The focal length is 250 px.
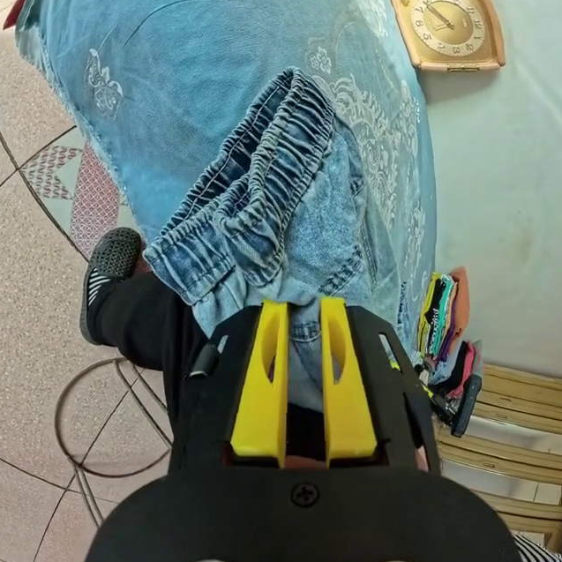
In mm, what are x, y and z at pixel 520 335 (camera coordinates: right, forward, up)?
(1870, 1316, -377)

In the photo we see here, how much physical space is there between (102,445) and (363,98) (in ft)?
4.045

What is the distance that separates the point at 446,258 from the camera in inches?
54.86

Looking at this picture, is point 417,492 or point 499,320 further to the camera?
point 499,320

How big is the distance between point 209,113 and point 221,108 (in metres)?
0.013

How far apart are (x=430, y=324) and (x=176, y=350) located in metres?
1.397

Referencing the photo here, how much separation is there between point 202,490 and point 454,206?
155.3 centimetres

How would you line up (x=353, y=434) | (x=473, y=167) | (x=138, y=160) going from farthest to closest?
1. (x=473, y=167)
2. (x=138, y=160)
3. (x=353, y=434)

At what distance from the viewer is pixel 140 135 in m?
0.287

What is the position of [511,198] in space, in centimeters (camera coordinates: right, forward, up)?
(116.4, 88.9, 47.1)

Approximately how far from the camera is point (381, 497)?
3.9 cm

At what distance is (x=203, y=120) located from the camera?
0.744ft

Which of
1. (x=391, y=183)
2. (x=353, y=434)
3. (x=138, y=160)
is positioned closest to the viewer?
(x=353, y=434)

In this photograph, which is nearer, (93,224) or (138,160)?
(138,160)

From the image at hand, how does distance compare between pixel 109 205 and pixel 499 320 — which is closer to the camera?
pixel 109 205

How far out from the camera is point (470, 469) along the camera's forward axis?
123.7 cm

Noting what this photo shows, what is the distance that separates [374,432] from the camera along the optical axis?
0.196 feet

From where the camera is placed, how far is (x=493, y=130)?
754mm

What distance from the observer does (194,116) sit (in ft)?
0.736

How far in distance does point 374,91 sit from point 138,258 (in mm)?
766

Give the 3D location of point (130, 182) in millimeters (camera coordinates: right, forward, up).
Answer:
(-264, 374, 176)

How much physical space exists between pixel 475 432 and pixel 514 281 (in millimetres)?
1299

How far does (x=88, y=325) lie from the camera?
1.840 feet
